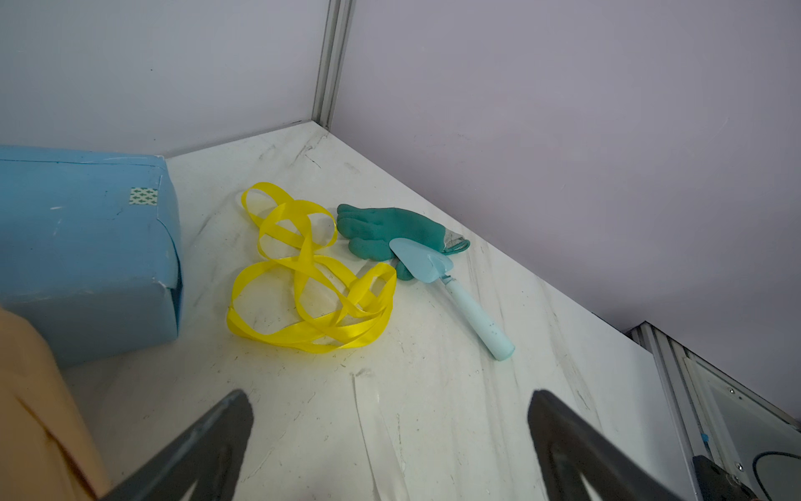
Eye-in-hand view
With the gripper as reference, the pale blue trowel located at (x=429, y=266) sits to the right.
The forward distance from the fingertips along the gripper's pointing direction to the pale blue trowel is 24.4cm.
